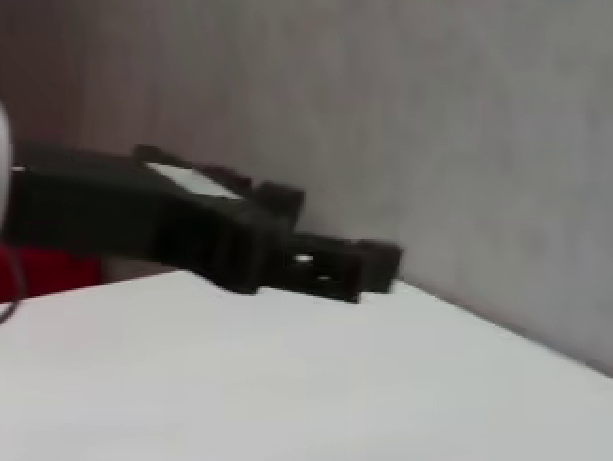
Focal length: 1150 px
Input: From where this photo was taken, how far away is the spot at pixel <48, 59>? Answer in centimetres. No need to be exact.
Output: 123 cm
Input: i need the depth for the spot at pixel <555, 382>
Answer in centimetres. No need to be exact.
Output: 68 cm
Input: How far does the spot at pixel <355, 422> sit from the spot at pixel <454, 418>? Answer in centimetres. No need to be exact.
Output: 6 cm
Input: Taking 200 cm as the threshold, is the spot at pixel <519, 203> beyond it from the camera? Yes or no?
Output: No
